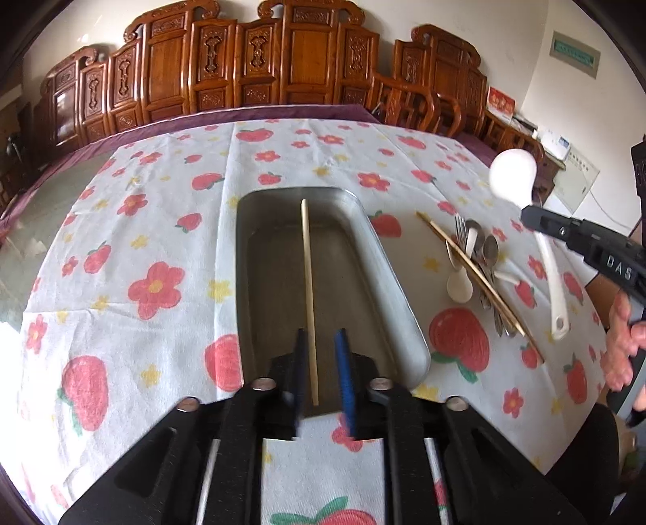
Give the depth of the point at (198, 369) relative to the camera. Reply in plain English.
Somewhere near 175 mm.
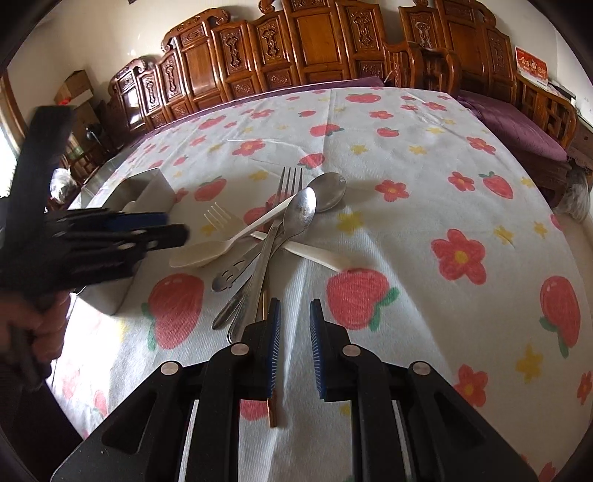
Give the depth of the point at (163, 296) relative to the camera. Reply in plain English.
Somewhere near 199 mm.
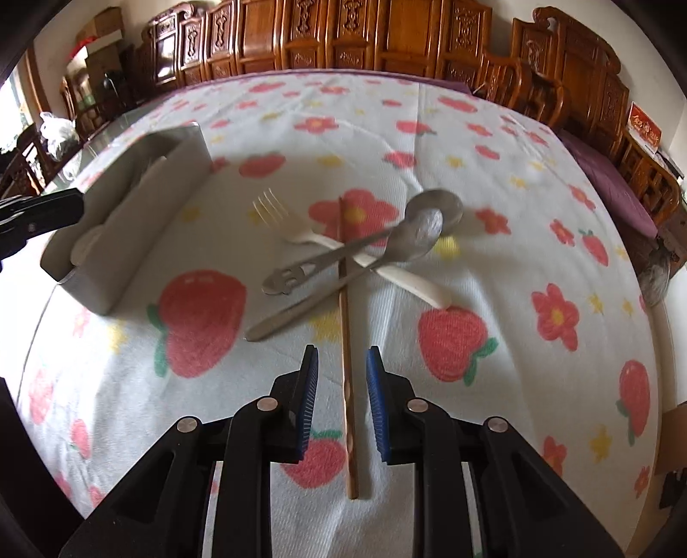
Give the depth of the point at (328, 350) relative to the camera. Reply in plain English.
Somewhere near 146 mm.
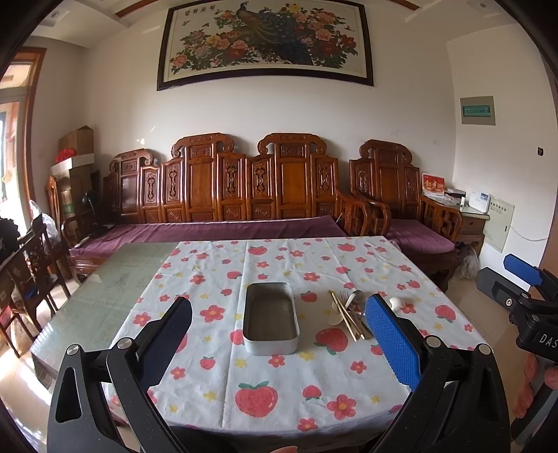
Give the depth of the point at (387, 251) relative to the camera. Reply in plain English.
Somewhere near 862 mm.
